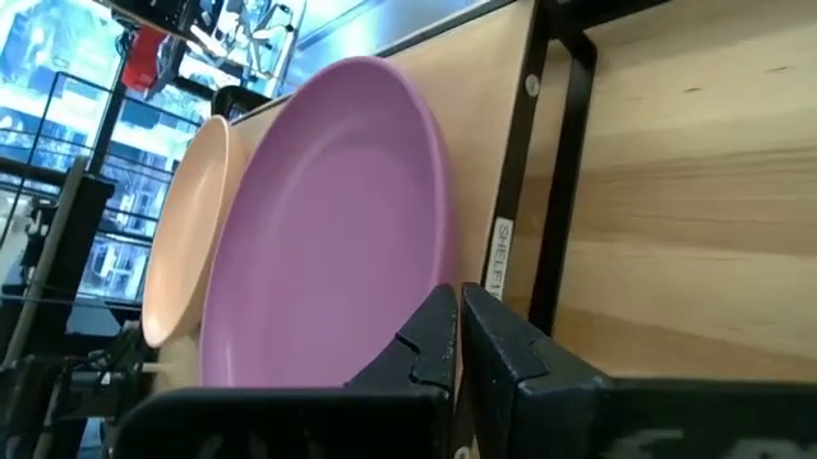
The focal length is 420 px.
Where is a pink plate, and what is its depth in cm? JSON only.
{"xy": [185, 230], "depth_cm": 39.4}
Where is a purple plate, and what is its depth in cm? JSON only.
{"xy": [340, 230], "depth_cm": 22.0}
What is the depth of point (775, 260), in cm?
11.8
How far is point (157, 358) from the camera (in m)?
0.562
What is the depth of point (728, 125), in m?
0.135
